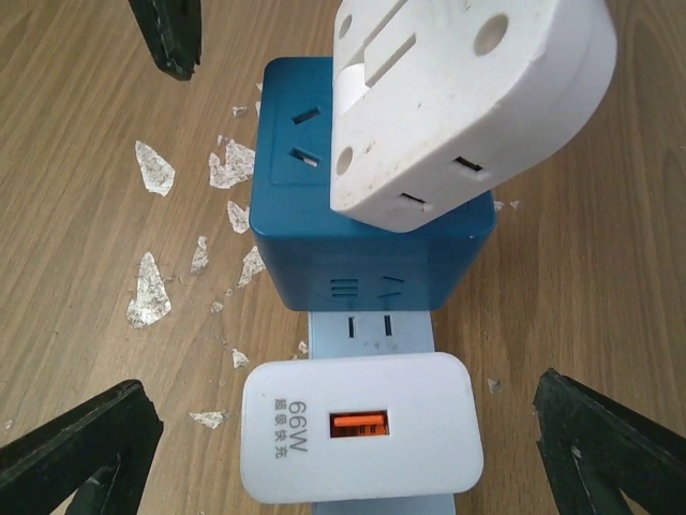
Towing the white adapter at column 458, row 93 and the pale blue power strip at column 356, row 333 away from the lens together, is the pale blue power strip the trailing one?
No.
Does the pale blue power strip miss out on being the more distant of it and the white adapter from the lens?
No.
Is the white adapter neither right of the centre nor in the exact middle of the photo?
No.
